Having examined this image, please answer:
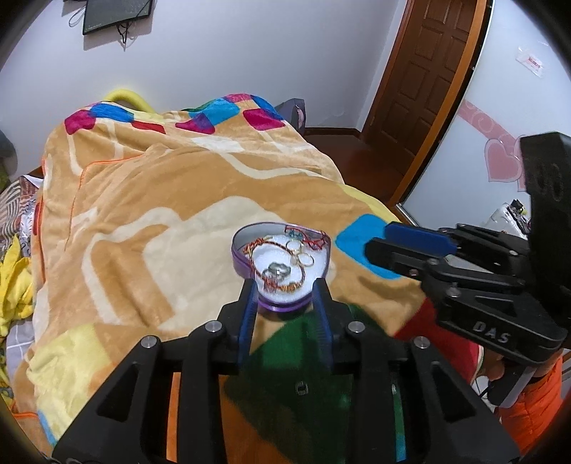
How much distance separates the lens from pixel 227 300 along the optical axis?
0.196 meters

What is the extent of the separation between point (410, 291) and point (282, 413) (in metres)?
0.191

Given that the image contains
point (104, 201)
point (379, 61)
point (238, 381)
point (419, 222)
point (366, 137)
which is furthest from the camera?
point (366, 137)

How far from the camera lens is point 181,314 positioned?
178 millimetres

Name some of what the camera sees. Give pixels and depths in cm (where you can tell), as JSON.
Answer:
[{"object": "orange patchwork blanket", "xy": [178, 200], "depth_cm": 25.3}, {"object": "brown door", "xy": [425, 71], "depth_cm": 114.1}, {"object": "red braided bracelet", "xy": [284, 288]}, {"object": "purple heart-shaped tin", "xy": [246, 266], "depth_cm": 20.0}]

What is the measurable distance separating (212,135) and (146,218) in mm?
426

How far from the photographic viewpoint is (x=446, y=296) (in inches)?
2.94

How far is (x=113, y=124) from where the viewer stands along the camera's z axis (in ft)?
1.169

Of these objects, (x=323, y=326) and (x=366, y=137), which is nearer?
(x=323, y=326)

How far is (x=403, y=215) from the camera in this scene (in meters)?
1.200

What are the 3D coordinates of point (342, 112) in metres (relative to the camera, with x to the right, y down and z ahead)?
(0.539, -1.112, 1.813)

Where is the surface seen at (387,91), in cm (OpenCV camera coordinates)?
(93.3, -126.3, 155.7)

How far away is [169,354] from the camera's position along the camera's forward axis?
2.51 inches

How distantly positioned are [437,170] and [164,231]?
1234mm

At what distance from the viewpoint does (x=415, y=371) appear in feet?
0.164

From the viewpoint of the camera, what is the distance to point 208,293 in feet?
0.649

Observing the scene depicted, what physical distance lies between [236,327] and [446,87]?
1.921m

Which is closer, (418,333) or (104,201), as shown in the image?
(418,333)
